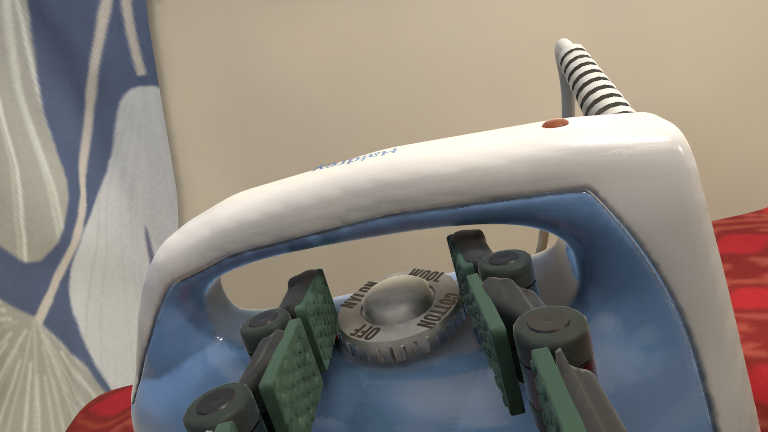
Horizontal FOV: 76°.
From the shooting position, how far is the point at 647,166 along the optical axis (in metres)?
0.140

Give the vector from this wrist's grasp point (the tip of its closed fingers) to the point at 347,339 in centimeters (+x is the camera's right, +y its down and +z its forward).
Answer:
(-1.6, 1.4, 0.9)

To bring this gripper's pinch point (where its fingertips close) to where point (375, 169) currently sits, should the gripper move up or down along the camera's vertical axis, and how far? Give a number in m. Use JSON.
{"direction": "up", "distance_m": 0.045}

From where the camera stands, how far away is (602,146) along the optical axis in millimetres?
142

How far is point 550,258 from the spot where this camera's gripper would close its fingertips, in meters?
0.066

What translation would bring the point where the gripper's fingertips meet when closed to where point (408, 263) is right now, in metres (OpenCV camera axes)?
(0.024, 0.021, 0.366)

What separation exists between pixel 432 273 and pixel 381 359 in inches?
1.82

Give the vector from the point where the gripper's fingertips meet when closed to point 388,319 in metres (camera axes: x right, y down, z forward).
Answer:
(-0.001, 0.007, 0.008)

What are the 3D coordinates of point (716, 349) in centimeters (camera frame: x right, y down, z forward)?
(9.1, 3.7, 13.5)

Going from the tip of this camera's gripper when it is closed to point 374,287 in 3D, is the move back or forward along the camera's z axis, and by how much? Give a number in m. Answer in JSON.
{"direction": "forward", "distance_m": 0.026}

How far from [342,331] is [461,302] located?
0.045 m

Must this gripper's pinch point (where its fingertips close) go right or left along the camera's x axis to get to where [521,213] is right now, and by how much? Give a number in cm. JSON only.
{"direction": "right", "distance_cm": 4.0}

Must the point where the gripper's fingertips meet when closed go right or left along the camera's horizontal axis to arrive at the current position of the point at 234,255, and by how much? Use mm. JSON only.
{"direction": "left", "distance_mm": 55}

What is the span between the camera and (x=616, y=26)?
465 millimetres

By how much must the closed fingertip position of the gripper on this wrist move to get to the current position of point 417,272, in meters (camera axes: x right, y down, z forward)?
(0.011, -0.007, 0.037)

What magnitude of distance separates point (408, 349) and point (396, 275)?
47mm

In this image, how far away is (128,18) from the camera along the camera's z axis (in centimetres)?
42.2

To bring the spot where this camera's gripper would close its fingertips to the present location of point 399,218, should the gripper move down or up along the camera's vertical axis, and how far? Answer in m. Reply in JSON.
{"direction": "up", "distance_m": 0.029}

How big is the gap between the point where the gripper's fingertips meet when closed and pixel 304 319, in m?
0.030

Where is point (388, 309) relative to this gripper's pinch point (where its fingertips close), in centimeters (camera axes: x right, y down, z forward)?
(-0.1, 0.3, 0.8)
